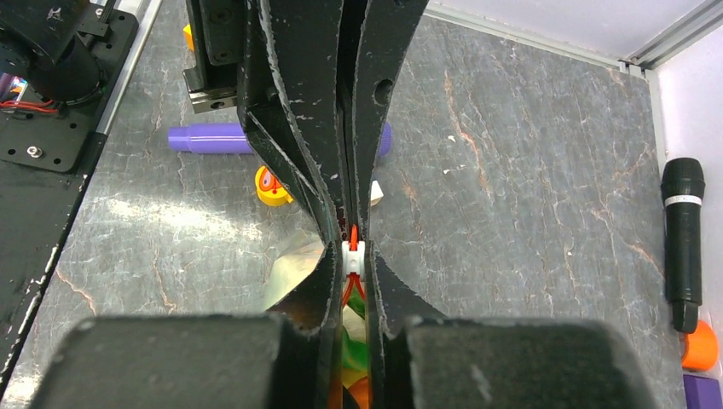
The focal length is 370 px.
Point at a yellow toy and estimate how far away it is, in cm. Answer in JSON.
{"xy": [272, 193], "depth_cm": 37.2}
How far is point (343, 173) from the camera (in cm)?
13.4
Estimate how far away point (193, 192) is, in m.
0.39
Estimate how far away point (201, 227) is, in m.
0.38
